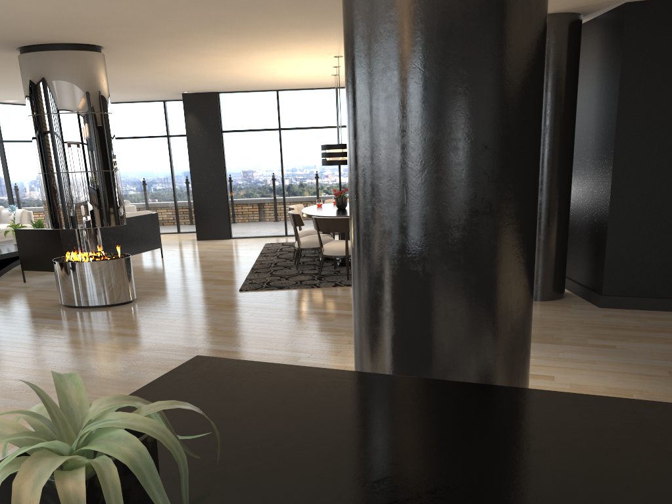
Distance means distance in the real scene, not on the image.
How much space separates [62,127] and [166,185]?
649 cm

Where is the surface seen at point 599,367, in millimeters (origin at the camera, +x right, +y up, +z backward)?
(1909, -837, -4147)

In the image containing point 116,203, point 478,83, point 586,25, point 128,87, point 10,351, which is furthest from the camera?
point 128,87

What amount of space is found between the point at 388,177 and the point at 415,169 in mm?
106

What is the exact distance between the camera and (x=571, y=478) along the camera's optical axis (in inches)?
35.5

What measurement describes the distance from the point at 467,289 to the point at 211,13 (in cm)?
377

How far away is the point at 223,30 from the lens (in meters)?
5.72

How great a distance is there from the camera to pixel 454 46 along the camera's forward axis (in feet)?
7.09

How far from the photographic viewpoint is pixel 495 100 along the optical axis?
7.37 feet

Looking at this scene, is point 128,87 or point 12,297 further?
point 128,87

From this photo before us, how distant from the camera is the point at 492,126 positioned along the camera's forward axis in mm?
2255

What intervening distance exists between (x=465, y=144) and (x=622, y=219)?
3.95 metres

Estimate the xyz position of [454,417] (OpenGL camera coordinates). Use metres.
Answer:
(0.23, -0.33, -1.13)

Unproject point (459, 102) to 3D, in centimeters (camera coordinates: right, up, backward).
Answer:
(45, 55, -220)

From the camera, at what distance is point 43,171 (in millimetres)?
6281

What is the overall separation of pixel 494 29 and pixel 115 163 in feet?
16.9

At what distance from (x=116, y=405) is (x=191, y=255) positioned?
9256 millimetres

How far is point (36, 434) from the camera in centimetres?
74

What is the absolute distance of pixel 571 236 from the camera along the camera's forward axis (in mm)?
6363

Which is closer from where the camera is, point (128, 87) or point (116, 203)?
point (116, 203)

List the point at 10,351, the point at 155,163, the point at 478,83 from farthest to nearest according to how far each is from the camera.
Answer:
the point at 155,163, the point at 10,351, the point at 478,83

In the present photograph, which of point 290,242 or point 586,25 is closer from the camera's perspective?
point 586,25

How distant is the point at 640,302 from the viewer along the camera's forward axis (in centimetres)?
554
